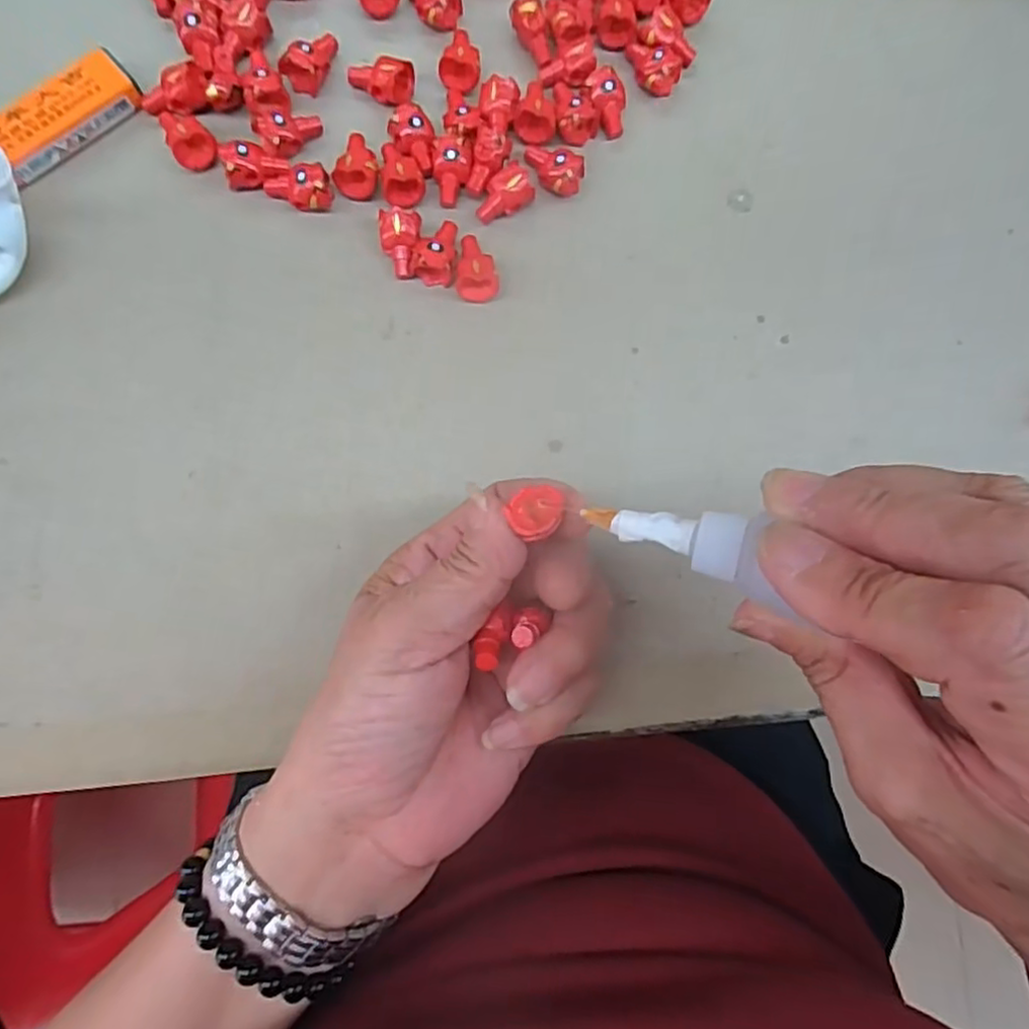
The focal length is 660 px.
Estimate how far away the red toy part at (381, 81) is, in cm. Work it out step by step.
Opposite edges: (347, 79), (415, 79)
True span ≈ 2.8 cm
Apparent span = 415 - 347 = 68 px
Distance from the camera = focal length * true span / apparent span = 660 * 2.8 / 68 = 27.2 cm
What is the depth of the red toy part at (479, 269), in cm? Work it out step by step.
Opposite edges: (472, 235), (472, 303)
True span ≈ 2.7 cm
Apparent span = 303 - 235 = 68 px
Distance from the camera = focal length * true span / apparent span = 660 * 2.7 / 68 = 26.2 cm
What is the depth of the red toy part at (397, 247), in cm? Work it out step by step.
Opposite edges: (399, 207), (399, 280)
True span ≈ 2.9 cm
Apparent span = 280 - 207 = 73 px
Distance from the camera = focal length * true span / apparent span = 660 * 2.9 / 73 = 26.2 cm
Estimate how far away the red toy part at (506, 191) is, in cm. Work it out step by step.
Opposite edges: (479, 219), (529, 172)
True span ≈ 2.8 cm
Apparent span = sqrt((529 - 479)^2 + (219 - 172)^2) = 69 px
Distance from the camera = focal length * true span / apparent span = 660 * 2.8 / 69 = 26.8 cm
